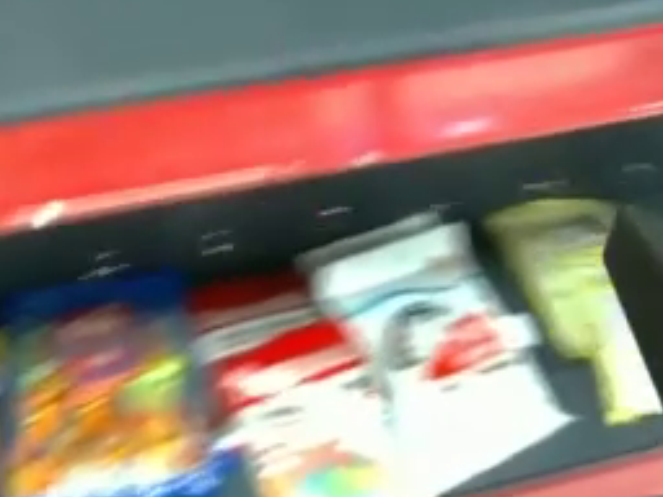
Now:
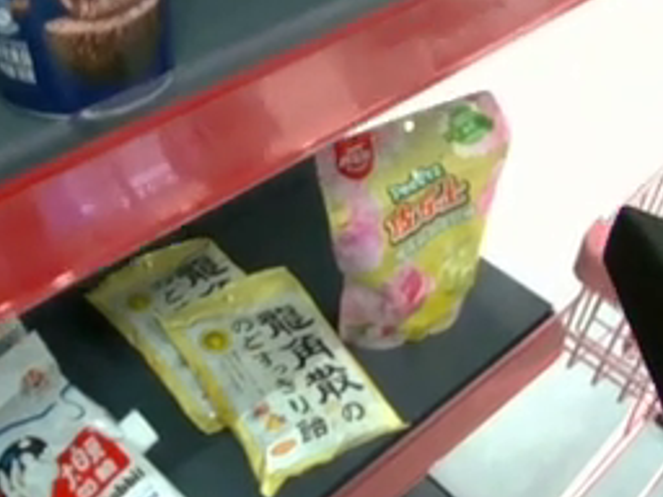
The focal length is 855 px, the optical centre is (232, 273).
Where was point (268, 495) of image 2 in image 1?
[608, 423]
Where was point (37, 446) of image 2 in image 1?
[431, 312]
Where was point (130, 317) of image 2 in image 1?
[522, 245]
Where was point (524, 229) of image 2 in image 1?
out of view
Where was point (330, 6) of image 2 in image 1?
out of view
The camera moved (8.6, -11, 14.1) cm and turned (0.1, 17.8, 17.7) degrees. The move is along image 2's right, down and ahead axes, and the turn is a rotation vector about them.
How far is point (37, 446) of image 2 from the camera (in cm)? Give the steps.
Same point in image 1: (431, 312)
Lens distortion: small
Corrected for the turn = (431, 312) rotated by (-0.1, -17.8, -17.7) degrees = (168, 292)
Shift in y = 292 - 446 = -154 px
Pixels from centre = 292 - 273 = 19 px
Depth = (focal length * move down - pixels from centre * move ahead) / shift = (855 * (-11) - 19 * 14.1) / (-154) = (-9405 - 267.9) / (-154) = -9672.9 / (-154) = 62.8 cm
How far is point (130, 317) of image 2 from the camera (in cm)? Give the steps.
Same point in image 1: (522, 245)
Lens distortion: small
Corrected for the turn = (522, 245) rotated by (-0.1, -17.8, -17.7) degrees = (229, 205)
Shift in y = 205 - 317 = -112 px
Pixels from centre = 205 - 273 = -68 px
Depth = (focal length * move down - pixels from centre * move ahead) / shift = (855 * (-11) - (-68) * 14.1) / (-112) = (-9405 - (-958.8)) / (-112) = -8446.2 / (-112) = 75.4 cm
